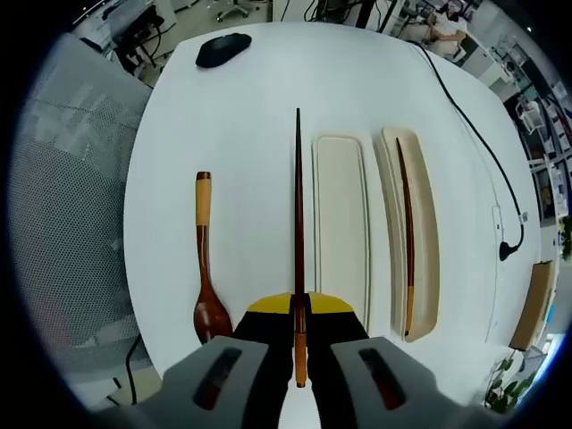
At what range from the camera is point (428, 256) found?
174 mm

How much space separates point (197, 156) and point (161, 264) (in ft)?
0.416

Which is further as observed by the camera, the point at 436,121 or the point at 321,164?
the point at 436,121

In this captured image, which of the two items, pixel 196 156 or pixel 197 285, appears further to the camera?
pixel 196 156

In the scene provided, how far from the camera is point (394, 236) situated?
18.0 centimetres

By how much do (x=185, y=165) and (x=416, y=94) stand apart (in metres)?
0.379

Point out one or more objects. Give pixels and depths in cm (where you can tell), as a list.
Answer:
- dark chopstick (298, 206)
- white table (267, 89): 21.0 cm
- black cable (466, 119)
- wooden spoon (202, 259): 16.1 cm

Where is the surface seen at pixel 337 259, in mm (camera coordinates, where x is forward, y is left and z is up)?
(175, -42, -47)

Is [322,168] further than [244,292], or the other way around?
[322,168]

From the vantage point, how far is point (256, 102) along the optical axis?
0.205m

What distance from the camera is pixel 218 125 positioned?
7.71 inches

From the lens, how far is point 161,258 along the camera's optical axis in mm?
163

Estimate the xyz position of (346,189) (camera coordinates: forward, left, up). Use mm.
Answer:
(189, -54, 23)

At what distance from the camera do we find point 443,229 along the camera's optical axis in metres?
0.190

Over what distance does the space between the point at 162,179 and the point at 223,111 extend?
112 millimetres

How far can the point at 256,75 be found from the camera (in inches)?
8.50

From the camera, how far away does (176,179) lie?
18.0 centimetres

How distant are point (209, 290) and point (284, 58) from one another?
13.14 inches
